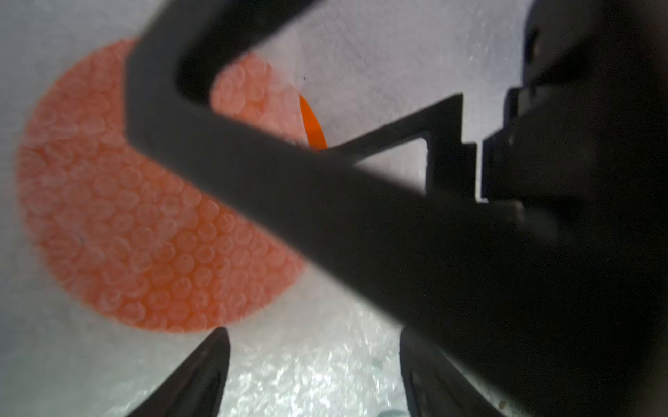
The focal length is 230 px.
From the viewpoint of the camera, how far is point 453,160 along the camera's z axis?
0.343 ft

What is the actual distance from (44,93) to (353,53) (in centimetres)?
18.7

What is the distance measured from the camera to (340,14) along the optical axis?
176 mm

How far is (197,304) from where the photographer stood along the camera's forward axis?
0.421 ft

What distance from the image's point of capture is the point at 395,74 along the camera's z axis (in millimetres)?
186

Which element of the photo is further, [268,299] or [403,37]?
[403,37]

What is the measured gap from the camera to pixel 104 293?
0.385ft

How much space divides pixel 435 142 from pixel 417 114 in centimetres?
1.5

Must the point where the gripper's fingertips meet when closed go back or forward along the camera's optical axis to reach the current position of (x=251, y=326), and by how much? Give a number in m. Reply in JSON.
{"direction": "forward", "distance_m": 0.047}

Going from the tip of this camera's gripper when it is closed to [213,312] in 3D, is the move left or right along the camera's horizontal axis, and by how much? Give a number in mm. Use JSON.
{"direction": "left", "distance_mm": 60}

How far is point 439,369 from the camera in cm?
7.0

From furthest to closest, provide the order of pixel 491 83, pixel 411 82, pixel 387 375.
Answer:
1. pixel 491 83
2. pixel 411 82
3. pixel 387 375

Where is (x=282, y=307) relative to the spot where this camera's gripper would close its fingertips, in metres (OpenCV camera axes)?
(-0.024, 0.010, 0.053)

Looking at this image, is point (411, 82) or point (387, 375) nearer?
point (387, 375)

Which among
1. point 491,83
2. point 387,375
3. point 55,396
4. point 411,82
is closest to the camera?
point 55,396

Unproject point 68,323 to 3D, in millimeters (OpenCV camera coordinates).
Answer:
(-128, 56, 119)

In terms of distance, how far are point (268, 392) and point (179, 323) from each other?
0.07 metres

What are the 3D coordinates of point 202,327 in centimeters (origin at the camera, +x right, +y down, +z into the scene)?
(-6.5, 6.3, 12.9)

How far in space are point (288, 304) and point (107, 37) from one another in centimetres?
18.1

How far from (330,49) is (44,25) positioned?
164 millimetres

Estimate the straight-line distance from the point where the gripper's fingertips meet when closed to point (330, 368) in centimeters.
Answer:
7.8

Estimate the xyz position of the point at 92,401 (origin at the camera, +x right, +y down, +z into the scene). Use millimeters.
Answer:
(-116, 94, 119)

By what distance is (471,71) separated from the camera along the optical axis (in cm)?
21.0

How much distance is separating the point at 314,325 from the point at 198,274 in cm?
7.8

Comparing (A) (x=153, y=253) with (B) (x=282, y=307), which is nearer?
(A) (x=153, y=253)

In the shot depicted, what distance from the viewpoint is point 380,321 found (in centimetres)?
16.7

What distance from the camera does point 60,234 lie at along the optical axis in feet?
0.37
